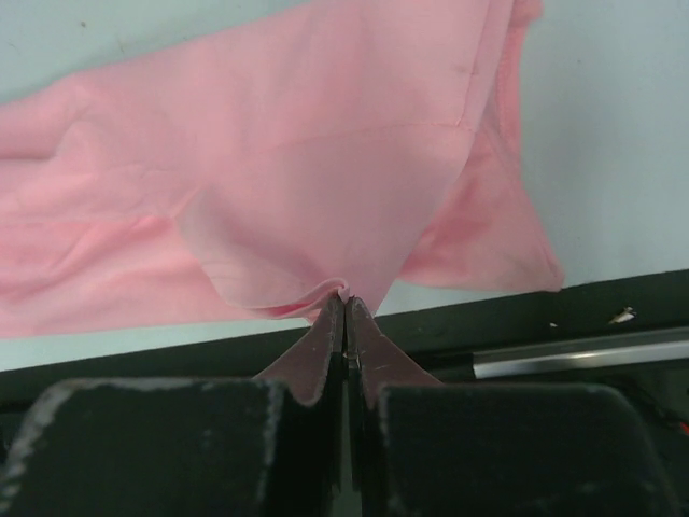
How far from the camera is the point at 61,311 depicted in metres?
0.34

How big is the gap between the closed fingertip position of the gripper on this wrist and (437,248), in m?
0.12

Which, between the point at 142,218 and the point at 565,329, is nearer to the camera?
the point at 565,329

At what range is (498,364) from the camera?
0.27 meters

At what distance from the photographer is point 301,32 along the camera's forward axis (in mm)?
249

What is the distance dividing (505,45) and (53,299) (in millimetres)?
379

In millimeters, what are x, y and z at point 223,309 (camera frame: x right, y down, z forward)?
(-90, 34, 300)

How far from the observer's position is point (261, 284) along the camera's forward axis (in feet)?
0.85

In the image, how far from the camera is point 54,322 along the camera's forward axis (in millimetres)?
350

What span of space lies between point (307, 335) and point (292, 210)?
6.56 inches

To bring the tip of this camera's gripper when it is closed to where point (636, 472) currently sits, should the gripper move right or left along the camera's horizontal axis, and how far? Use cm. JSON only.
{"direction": "right", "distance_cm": 2.2}

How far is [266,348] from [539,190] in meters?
0.22

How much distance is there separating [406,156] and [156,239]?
0.19 meters

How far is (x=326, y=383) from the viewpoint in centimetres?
7.7

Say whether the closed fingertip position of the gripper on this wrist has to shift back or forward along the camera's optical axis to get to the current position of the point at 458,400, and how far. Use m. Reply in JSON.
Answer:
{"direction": "back", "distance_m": 0.117}

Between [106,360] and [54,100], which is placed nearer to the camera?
[54,100]

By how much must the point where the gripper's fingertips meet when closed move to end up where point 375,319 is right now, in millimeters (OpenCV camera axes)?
(19, 23, 138)

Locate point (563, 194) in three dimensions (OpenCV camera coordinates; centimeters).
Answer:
(12.5, -3.9, 24.4)

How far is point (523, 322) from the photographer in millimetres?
266

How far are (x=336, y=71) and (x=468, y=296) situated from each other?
16.1 centimetres

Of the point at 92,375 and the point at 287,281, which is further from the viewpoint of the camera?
the point at 92,375

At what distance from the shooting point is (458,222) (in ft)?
0.82

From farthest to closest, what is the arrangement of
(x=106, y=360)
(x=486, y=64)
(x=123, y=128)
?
(x=106, y=360)
(x=123, y=128)
(x=486, y=64)

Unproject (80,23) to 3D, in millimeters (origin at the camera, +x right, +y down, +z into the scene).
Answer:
(-197, -174, 304)

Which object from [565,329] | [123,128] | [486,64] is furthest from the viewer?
[123,128]

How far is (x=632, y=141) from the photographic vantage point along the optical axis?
23.0 centimetres

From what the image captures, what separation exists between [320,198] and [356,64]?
0.268 ft
